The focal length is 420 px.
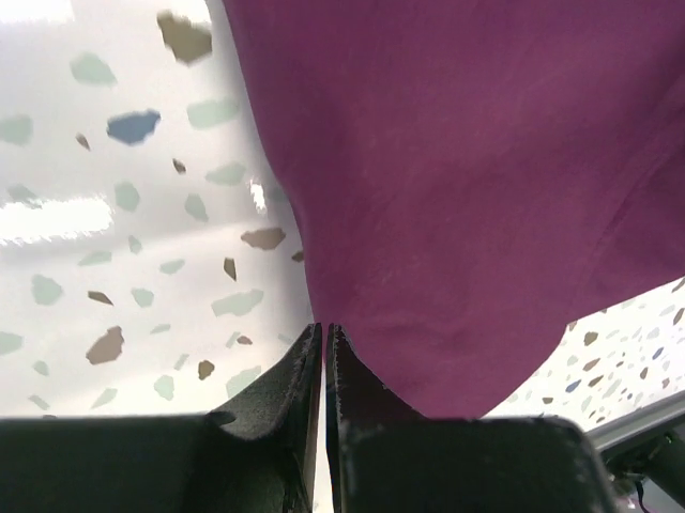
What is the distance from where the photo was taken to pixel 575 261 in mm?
255

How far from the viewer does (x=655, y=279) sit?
0.872 feet

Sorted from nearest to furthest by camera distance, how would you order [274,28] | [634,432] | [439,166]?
[274,28]
[439,166]
[634,432]

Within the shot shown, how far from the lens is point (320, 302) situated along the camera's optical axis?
0.215 meters

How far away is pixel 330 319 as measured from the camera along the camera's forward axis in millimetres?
221

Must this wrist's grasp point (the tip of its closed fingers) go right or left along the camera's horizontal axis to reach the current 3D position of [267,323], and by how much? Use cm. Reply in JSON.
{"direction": "left", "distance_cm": 3.5}

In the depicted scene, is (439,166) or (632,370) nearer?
(439,166)

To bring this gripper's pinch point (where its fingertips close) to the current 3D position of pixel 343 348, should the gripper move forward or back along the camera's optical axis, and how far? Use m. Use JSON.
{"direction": "back", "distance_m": 0.033}

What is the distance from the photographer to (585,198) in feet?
0.773

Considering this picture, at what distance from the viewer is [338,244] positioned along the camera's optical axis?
0.199 meters

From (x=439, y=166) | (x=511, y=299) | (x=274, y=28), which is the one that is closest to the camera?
(x=274, y=28)

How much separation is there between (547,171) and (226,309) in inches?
7.14

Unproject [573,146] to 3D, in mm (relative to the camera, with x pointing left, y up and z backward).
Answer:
(-117, 59, -217)

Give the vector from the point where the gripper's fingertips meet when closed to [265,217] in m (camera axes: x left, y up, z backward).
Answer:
(0.031, 0.044, -0.046)

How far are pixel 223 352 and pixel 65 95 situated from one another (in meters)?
0.133

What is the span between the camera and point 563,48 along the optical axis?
189 millimetres

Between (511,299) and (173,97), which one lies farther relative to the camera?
(511,299)

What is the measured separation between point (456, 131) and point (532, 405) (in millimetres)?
289

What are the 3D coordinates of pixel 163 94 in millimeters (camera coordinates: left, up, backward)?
(70, 63, -157)

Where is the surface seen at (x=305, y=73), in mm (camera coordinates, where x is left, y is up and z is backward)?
(17, 73, -162)

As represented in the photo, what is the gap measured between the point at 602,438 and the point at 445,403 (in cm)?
30.4

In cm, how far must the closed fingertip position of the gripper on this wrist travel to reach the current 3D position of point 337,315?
7.3

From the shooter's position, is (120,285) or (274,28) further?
(120,285)

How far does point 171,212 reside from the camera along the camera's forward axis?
0.177 meters

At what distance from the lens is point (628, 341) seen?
0.394 m

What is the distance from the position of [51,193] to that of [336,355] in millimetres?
129

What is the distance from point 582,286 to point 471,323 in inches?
3.11
